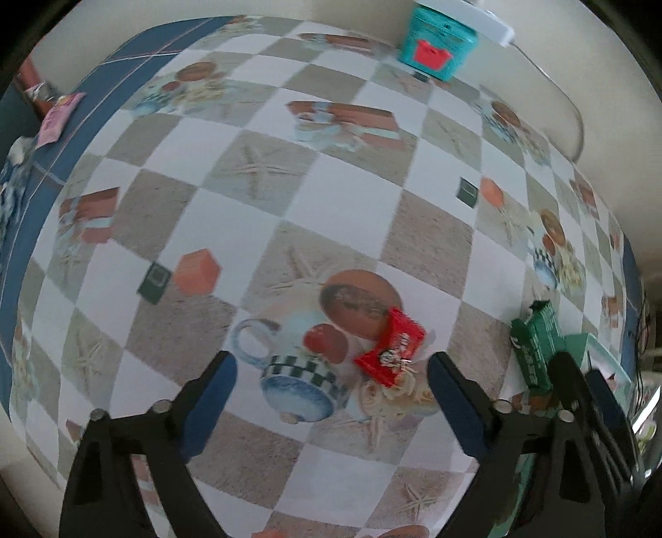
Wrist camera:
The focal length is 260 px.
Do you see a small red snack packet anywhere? yep
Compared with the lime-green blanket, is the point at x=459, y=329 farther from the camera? I can't see the lime-green blanket here.
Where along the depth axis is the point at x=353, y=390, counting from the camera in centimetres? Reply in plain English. 14.0 centimetres, roughly.
